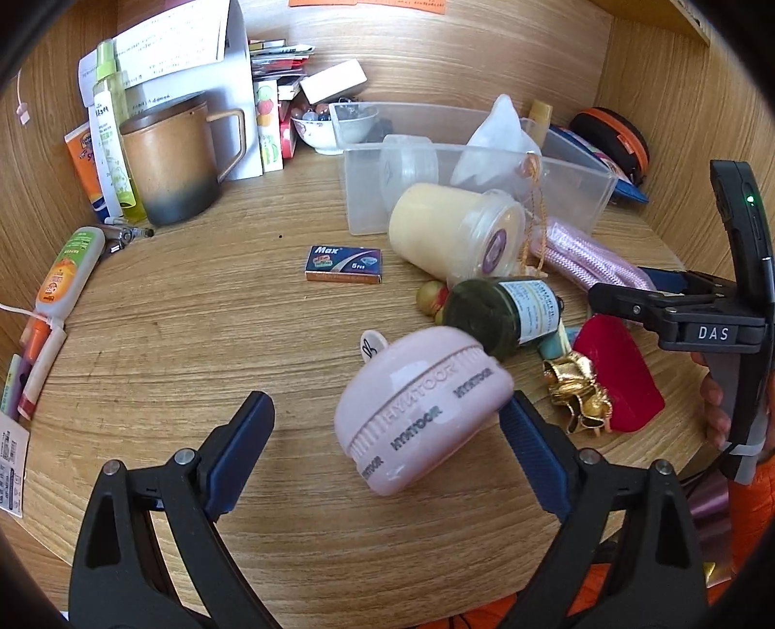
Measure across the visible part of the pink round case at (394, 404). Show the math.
Physical span ≈ 5.6 cm
Edges: (341, 447), (477, 340)
Apparent span = √((477 − 341)² + (447 − 340)²) = 173 px
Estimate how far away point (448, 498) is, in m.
0.108
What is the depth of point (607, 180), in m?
0.201
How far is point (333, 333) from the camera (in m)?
0.160
